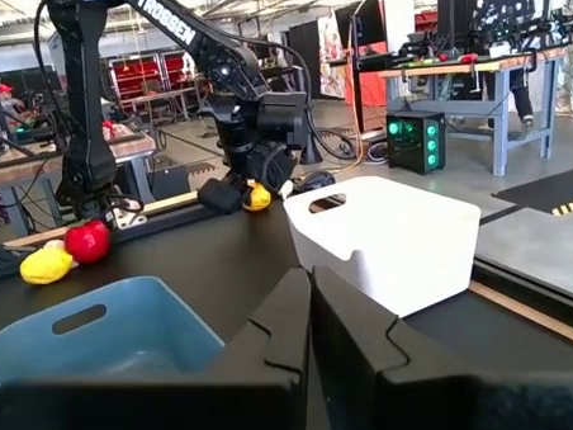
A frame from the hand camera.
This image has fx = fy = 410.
how far point (514,204) from point (446,103)
[1] 1.19 m [2] 2.42 m
[1] 1.19 m
depth of point (446,103)
[1] 3.52 m [2] 2.15 m
[1] 3.52 m
depth from camera for point (548,297)
[1] 0.26 m [2] 0.52 m [3] 0.37 m [4] 0.74 m
[3] 0.37 m
Could you work out the distance between point (170,91) and point (462,349)?
[1] 1.24 m [2] 4.65 m [3] 2.41 m
[2] 4.65 m
How much farther from the viewer is point (449,127) than point (462,349)?
[1] 5.49 m [2] 8.61 m [3] 13.50 m [4] 3.50 m
[4] 3.50 m
For this image, is the camera closer to point (170,91) or not, when compared with point (42,354)?
[1] Yes [2] No
[2] No
